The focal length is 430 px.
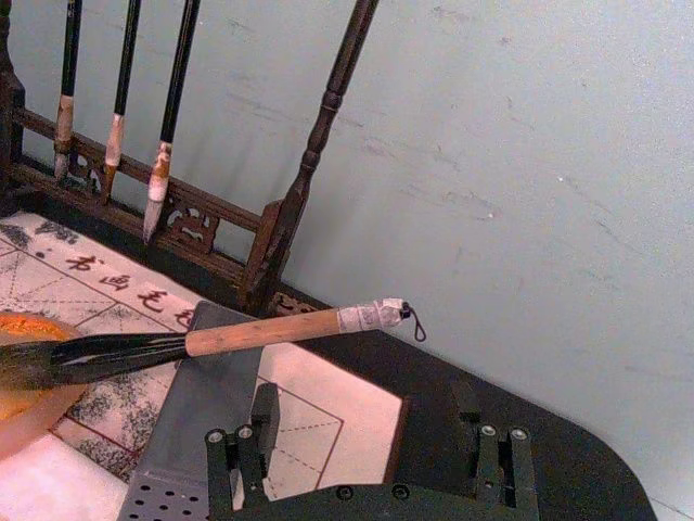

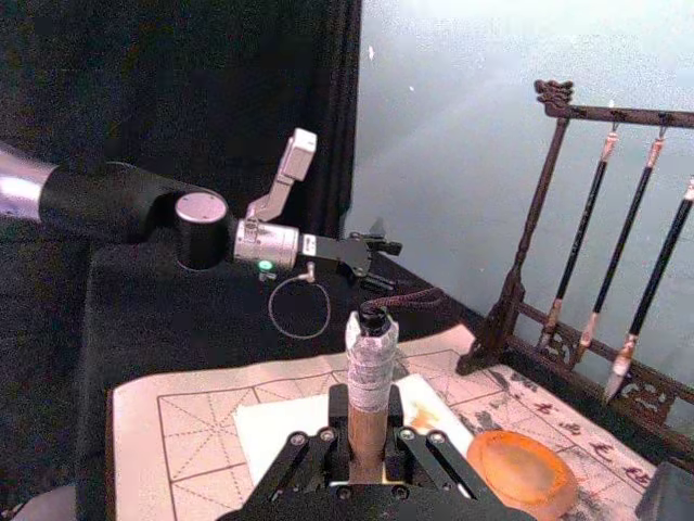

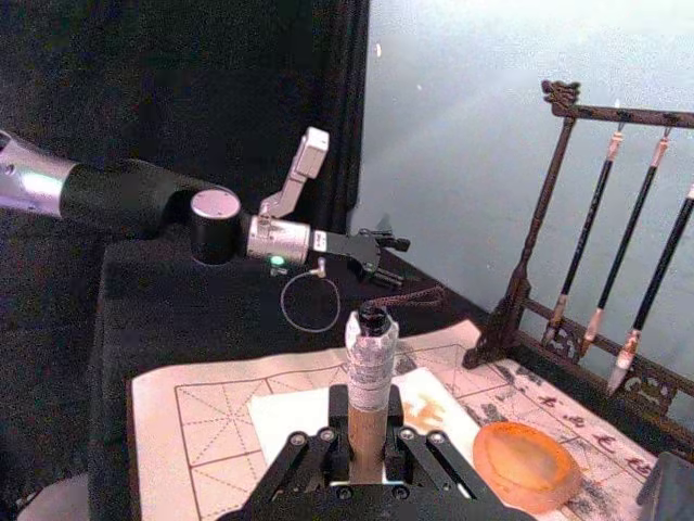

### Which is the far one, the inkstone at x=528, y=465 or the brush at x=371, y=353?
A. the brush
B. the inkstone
B

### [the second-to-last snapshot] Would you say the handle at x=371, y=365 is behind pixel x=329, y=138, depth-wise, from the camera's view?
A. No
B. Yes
A

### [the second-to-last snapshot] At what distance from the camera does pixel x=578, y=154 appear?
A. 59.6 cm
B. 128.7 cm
A

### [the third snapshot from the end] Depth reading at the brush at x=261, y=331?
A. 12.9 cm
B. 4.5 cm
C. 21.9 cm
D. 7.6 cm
C

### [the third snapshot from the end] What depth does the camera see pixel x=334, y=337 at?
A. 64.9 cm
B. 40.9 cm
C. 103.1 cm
B

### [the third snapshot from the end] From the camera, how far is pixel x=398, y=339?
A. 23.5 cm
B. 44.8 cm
B

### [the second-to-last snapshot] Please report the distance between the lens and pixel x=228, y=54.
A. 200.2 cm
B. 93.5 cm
B

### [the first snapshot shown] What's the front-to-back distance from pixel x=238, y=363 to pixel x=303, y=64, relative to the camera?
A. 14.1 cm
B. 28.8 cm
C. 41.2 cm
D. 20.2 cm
A

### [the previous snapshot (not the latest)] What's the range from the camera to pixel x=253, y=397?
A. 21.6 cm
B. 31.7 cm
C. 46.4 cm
C

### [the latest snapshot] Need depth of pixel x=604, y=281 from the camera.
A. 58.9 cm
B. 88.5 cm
A

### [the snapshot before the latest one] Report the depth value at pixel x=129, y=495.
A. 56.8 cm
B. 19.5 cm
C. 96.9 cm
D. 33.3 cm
D

